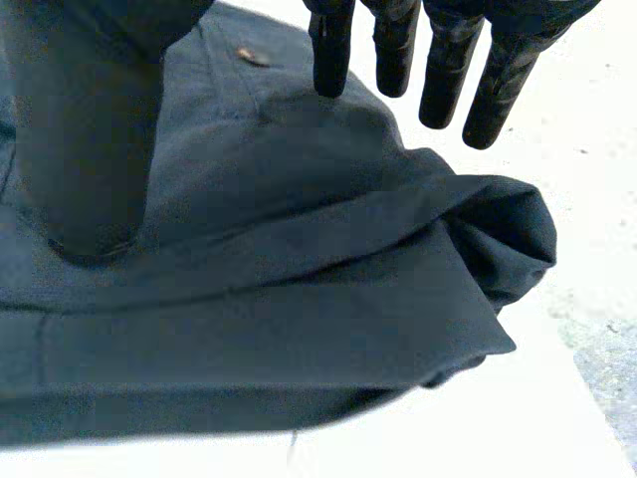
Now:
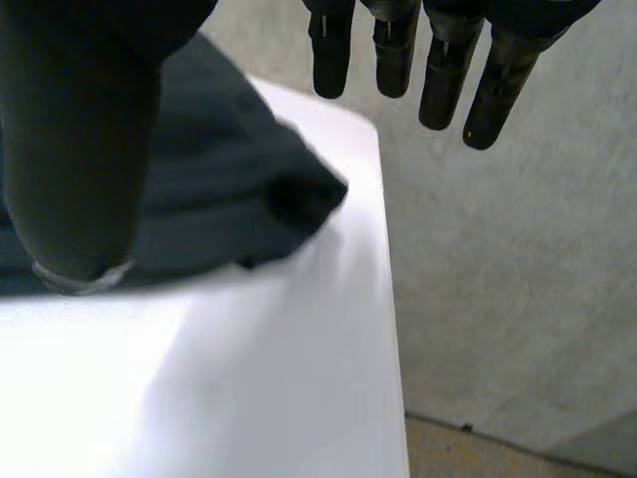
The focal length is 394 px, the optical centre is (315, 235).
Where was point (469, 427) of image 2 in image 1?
out of view
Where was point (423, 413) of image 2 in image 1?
out of view
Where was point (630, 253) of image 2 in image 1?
out of view
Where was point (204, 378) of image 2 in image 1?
out of view
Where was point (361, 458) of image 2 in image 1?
out of view
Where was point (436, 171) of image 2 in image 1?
hidden
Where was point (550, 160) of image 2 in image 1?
out of view
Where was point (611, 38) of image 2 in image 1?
out of view
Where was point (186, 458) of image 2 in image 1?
out of view
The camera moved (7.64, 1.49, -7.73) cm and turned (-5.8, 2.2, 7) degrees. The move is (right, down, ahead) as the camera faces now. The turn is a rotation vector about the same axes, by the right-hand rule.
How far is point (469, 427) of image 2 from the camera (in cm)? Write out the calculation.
In image 1: out of view, so can't triangulate
Depth by eye ≈ 97.8 cm
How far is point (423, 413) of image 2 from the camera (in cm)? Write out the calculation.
In image 1: out of view, so can't triangulate
Depth by eye ≈ 96.5 cm
